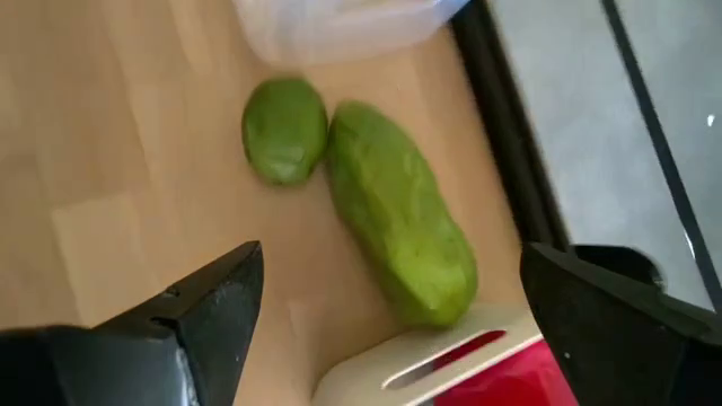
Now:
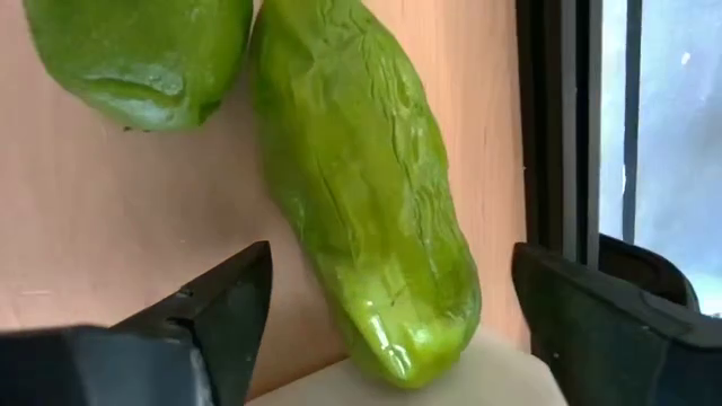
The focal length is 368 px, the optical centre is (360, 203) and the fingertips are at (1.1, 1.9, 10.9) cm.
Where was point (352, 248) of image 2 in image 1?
[389, 224]
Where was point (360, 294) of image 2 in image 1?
[398, 250]
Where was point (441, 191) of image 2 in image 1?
[433, 192]
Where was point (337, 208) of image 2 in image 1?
[378, 203]
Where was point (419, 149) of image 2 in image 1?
[417, 171]
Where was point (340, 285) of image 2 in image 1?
[386, 249]
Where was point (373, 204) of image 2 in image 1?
[396, 200]
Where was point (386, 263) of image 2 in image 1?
[409, 232]
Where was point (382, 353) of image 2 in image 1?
[416, 288]
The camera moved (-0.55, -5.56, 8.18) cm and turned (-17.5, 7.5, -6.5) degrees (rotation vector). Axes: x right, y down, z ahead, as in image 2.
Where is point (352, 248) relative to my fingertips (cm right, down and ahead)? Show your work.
In image 1: (389, 224)
Lens distortion: small
Without the rotation = (389, 224) rotated by (17.5, -7.5, 6.5) degrees = (345, 110)
Parallax in y = 110 − 248 = -138 px
Pixels from centre = 110 − 203 = -93 px
Depth = (focal length × move down − pixels from centre × move ahead) ÷ parallax = (368 × (-5.56) − (-93) × 8.18) ÷ (-138) = (-2046.08 − (-760.74)) ÷ (-138) = -1285.34 ÷ (-138) = 9.3 cm
Right of the camera = (x − centre x) × depth ÷ focal length = (352 − 360) × 9.3 ÷ 368 = -0.2 cm
Down from the camera = (y − centre y) × depth ÷ focal length = (248 − 203) × 9.3 ÷ 368 = 1.1 cm
Offset = (right, down, depth) − fingertips = (-0.2, 1.1, 9.3) − (1.1, 1.9, 10.9) = (-1.3, -0.8, -1.6) cm
Would closing now pinch that exact spot? maybe
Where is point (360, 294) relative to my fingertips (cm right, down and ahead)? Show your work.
In image 1: (398, 250)
Lens distortion: small
Without the rotation = (398, 250) rotated by (17.5, -7.5, 6.5) degrees = (350, 138)
Parallax in y = 138 − 294 = -156 px
Pixels from centre = 138 − 203 = -65 px
Depth = (focal length × move down − pixels from centre × move ahead) ÷ parallax = (368 × (-5.56) − (-65) × 8.18) ÷ (-156) = (-2046.08 − (-531.7)) ÷ (-156) = -1514.38 ÷ (-156) = 9.7 cm
Right of the camera = (x − centre x) × depth ÷ focal length = (360 − 360) × 9.7 ÷ 368 = 0.0 cm
Down from the camera = (y − centre y) × depth ÷ focal length = (294 − 203) × 9.7 ÷ 368 = 2.4 cm
Offset = (right, down, depth) − fingertips = (0.0, 2.4, 9.7) − (1.1, 1.9, 10.9) = (-1.1, 0.5, -1.2) cm
Would closing now pinch that exact spot? yes
